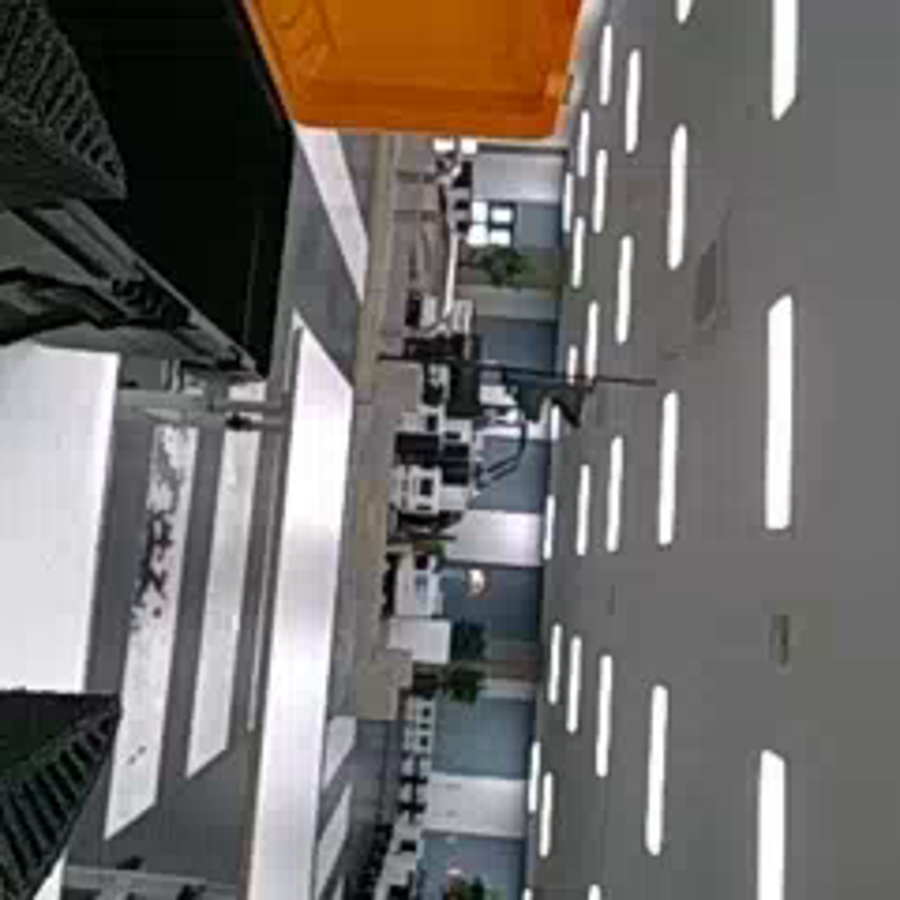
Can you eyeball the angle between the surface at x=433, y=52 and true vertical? About 2°
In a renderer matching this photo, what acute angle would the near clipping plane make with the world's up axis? About 1°
